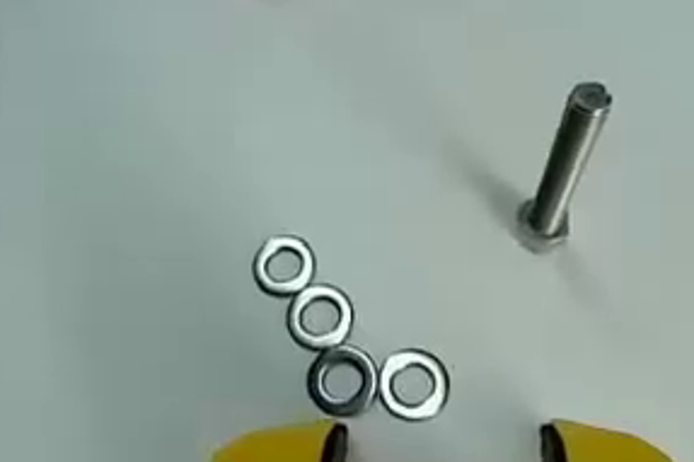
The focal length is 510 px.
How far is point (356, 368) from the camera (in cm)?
13.5
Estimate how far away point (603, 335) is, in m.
0.141
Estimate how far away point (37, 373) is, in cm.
12.8
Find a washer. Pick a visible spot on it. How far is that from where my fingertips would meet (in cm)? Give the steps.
Where the fingertips would meet: pixel (466, 411), depth: about 12.8 cm
Washer: pixel (397, 361), depth: about 13.7 cm
Ahead = object depth - fingertip depth = 13.7 - 12.8 = 0.9 cm
Right of the fingertips: about -1.8 cm
Down from the fingertips: about -1.1 cm
Distance = sqrt(ahead^2 + right^2 + down^2) = sqrt(0.9^2 + (-1.8)^2 + (-1.1)^2) = 2.3 cm
